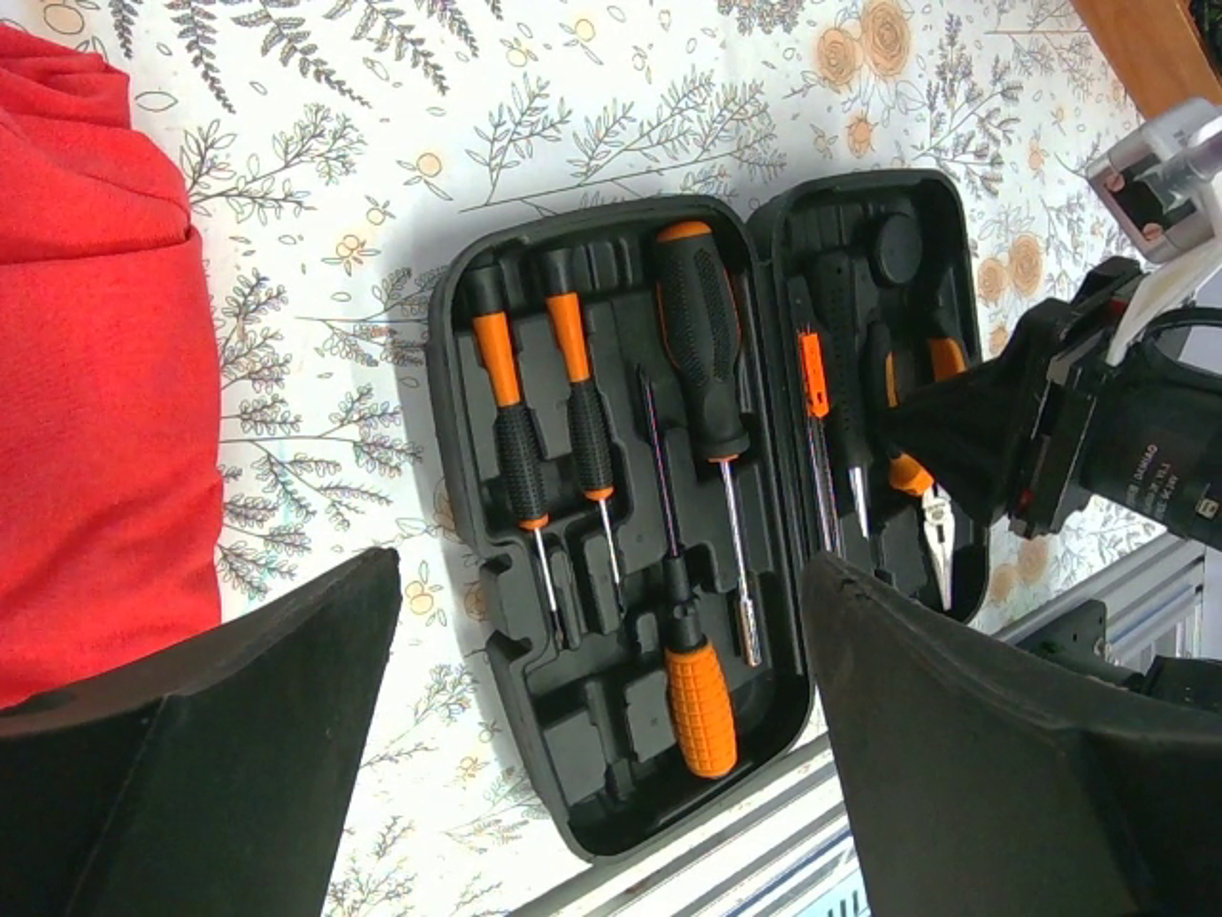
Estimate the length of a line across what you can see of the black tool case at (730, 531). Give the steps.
True size ≈ 25.0 cm
Edge pixels: (680, 197), (765, 762)
Size in the image = sqrt((765 - 680)^2 + (762 - 197)^2) = 571 px
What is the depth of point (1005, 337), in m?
0.470
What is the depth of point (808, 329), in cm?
33.5
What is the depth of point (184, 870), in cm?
7.6
